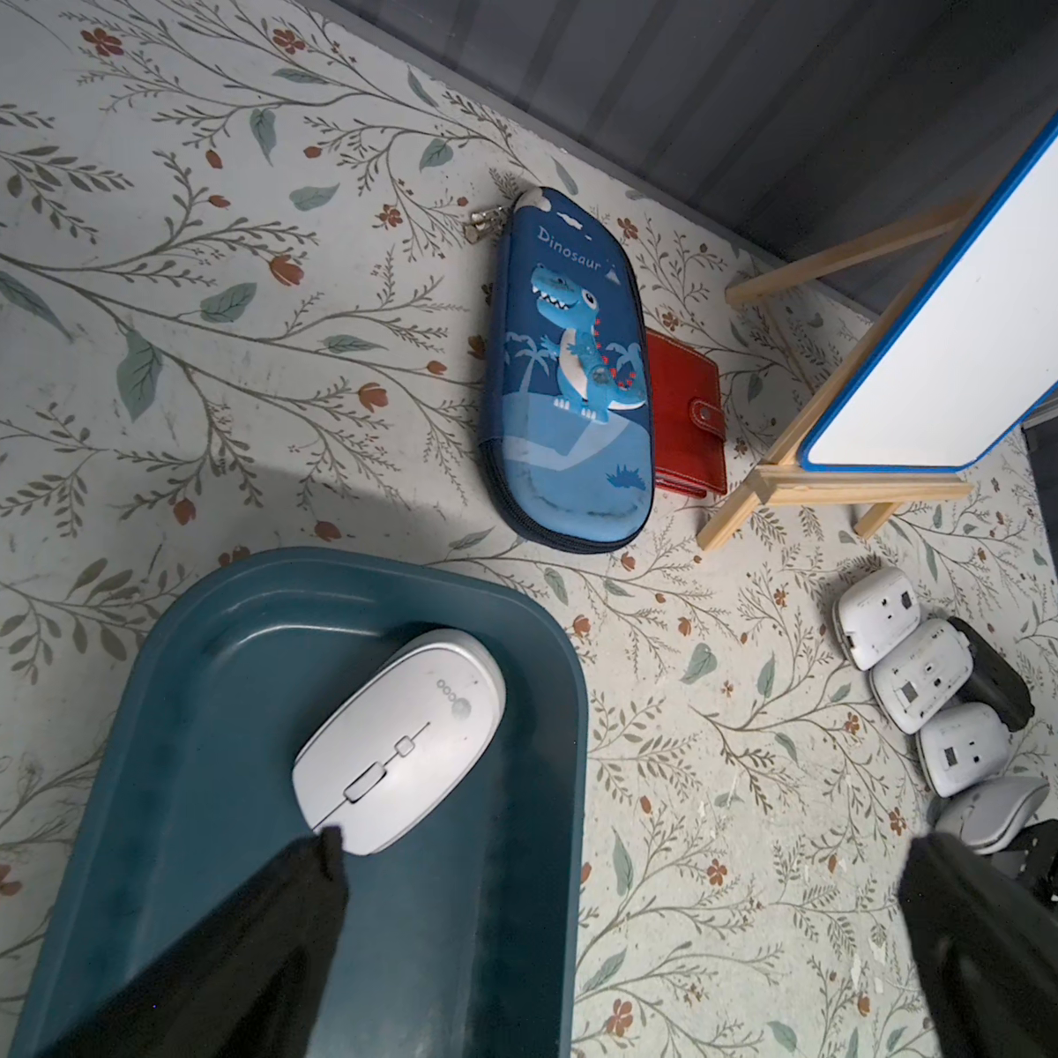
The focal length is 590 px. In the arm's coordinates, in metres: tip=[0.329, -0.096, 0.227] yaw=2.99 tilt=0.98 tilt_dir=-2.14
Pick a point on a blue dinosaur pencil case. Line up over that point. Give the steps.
Blue dinosaur pencil case: at (566, 402)
Where the gripper would land: (381, 819)
Offset right in the picture ~ 0.070 m
Offset up in the picture ~ 0.203 m
Picture right, in the arm's axes = (cos(yaw), sin(yaw)) = (cos(2.99), sin(2.99)) = (-0.989, 0.151)
Picture up, in the arm's axes = (-sin(yaw), cos(yaw)) = (-0.151, -0.989)
Move = offset right * picture right + offset up * picture up = 0.070 * (-0.989, 0.151) + 0.203 * (-0.151, -0.989) = (-0.100, -0.190) m
Target = tip + move = (0.329, -0.096) + (-0.100, -0.190) = (0.229, -0.286) m
Distance to move = sqrt((-0.100)**2 + (-0.190)**2) = 0.215 m
Lined up already (within 0.02 m)? 0.215 >= 0.02, so no
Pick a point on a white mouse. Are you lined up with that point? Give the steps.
White mouse: at (401, 743)
Where the gripper would land: (381, 819)
Offset right in the picture ~ 0.003 m
Offset up in the picture ~ 0.028 m
Picture right, in the arm's axes = (cos(yaw), sin(yaw)) = (cos(2.99), sin(2.99)) = (-0.989, 0.151)
Picture up, in the arm's axes = (-sin(yaw), cos(yaw)) = (-0.151, -0.989)
Move = offset right * picture right + offset up * picture up = 0.003 * (-0.989, 0.151) + 0.028 * (-0.151, -0.989) = (-0.007, -0.027) m
Target = tip + move = (0.329, -0.096) + (-0.007, -0.027) = (0.322, -0.123) m
Distance to move = sqrt((-0.007)**2 + (-0.027)**2) = 0.028 m
Lined up (within 0.02 m)? 0.028 >= 0.02, so no
